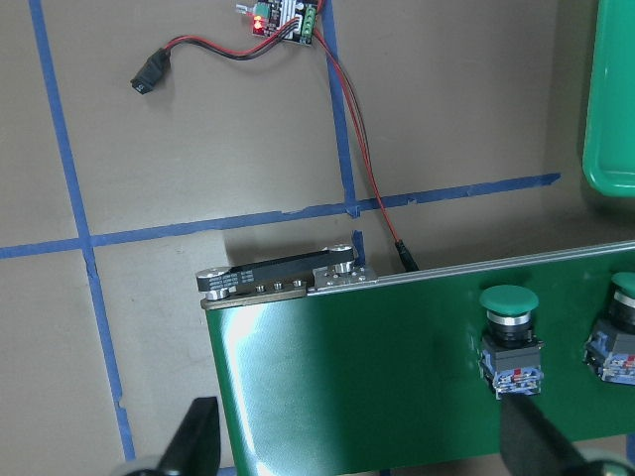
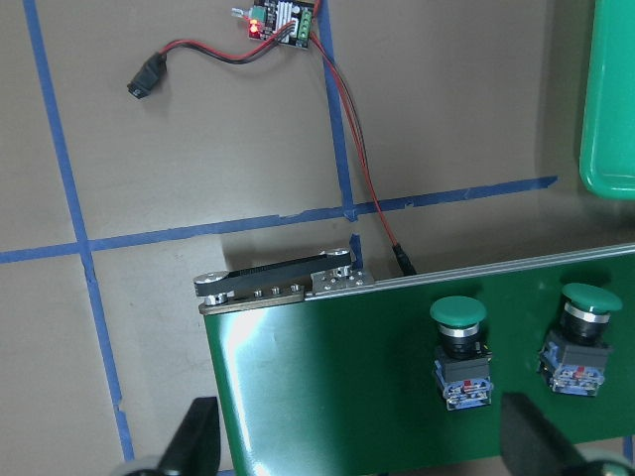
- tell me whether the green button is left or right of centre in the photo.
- Right.
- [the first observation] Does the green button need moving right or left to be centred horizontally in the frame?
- Left.
